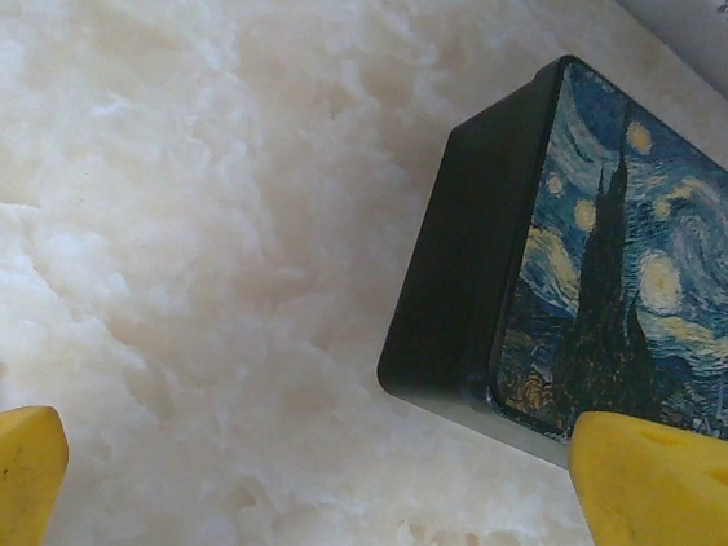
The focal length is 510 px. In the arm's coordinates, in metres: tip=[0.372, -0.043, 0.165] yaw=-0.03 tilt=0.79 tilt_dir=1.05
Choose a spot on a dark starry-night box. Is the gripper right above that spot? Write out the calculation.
Dark starry-night box: at (570, 283)
Spot straight below the gripper: (171, 393)
Gap right in the image ≈ 0.150 m
Gap up in the image ≈ 0.048 m
Image right, in the arm's axes = (cos(yaw), sin(yaw)) = (cos(-0.03), sin(-0.03)) = (1.000, -0.030)
Image up, in the arm's axes = (-sin(yaw), cos(yaw)) = (0.030, 1.000)
Move = gap right × image right + gap up × image up = 0.150 × (1.000, -0.030) + 0.048 × (0.030, 1.000) = (0.151, 0.044) m
Target = tip + move = (0.372, -0.043) + (0.151, 0.044) = (0.523, 0.001) m
Length of the move = √(0.151² + 0.044²) = 0.157 m
Lined up (within 0.02 m)? 0.157 ≥ 0.02, so no
